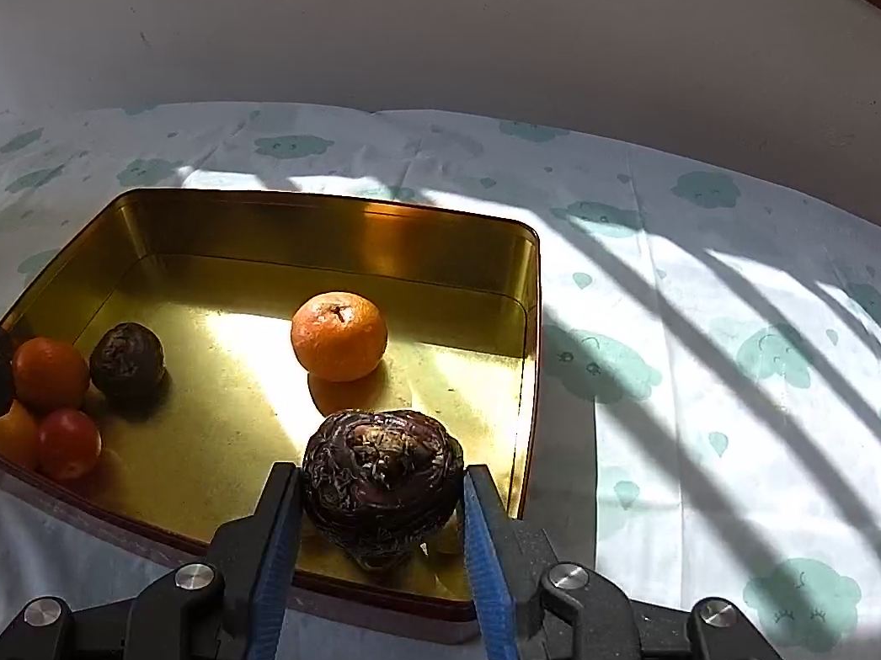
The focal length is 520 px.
Towing the dark shrivelled fruit at (380,475) and the tomato at (71,441) away from the lens together, is the dark shrivelled fruit at (380,475) the trailing one?
yes
After rotating this photo by 180 degrees, is the dark shrivelled fruit at (380,475) to the left or right of the tomato at (71,441)?
left
If paper is unrolled rightward across the image from beyond both, which of the tomato at (71,441) or the dark shrivelled fruit at (380,475) vanishes under it second?
the dark shrivelled fruit
To approach the cloth at (787,418), should a gripper at the image's centre head left or right in the picture?
right
With y measured upward from the image's bottom edge, which of the dark shrivelled fruit at (380,475) or the orange at (338,331) comes first when sorting by y descending?
the orange
Using screen coordinates where y increases downward, is the dy needed to move a cursor from the dark shrivelled fruit at (380,475) to the orange at (338,331) negative or positive?
negative
